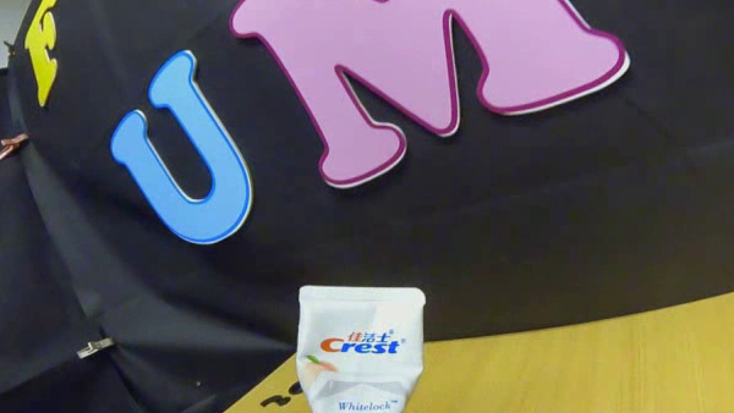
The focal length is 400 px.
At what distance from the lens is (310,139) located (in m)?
0.47

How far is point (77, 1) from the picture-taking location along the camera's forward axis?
537 mm

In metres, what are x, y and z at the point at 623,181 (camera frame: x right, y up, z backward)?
(0.259, 0.036, -0.337)

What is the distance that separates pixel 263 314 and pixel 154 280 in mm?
315

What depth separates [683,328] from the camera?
0.32 m

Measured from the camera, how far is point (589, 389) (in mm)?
323

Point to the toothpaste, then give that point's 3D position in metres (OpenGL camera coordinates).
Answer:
(362, 369), at (-0.001, -0.063, -0.123)

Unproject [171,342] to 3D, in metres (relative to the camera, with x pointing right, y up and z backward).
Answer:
(-0.481, -0.371, -0.823)

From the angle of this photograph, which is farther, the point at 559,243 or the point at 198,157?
the point at 198,157

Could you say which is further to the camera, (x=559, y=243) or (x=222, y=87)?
(x=222, y=87)

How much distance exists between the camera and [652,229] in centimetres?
34.0

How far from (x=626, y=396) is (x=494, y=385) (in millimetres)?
173

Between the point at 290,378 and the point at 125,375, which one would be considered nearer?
the point at 290,378

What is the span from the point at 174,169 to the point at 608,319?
69.7 cm

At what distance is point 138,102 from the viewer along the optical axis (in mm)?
561

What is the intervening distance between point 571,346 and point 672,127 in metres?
0.31

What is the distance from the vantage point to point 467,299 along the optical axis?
1.633 feet

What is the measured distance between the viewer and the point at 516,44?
325mm
